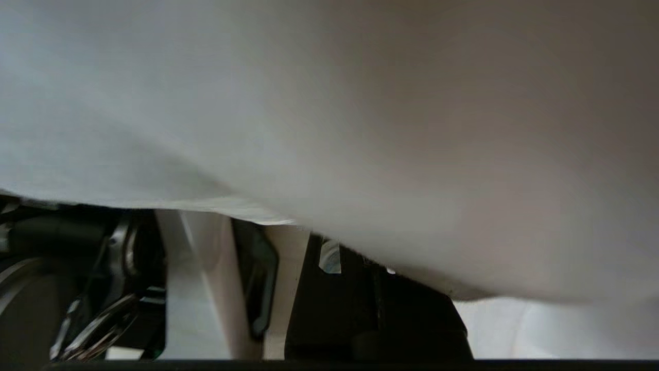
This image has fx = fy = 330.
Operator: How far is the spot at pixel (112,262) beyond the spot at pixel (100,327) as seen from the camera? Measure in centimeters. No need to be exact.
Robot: ~23 centimetres.
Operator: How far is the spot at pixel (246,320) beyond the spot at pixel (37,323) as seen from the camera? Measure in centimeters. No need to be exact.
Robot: ~19 centimetres.
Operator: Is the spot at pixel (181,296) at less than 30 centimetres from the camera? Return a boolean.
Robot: False
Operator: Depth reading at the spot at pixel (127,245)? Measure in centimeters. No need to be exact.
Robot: ~48 centimetres.
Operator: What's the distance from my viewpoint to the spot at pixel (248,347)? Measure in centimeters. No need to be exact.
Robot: ~50 centimetres.
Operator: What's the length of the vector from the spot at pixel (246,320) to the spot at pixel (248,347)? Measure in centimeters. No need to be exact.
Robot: ~4 centimetres.
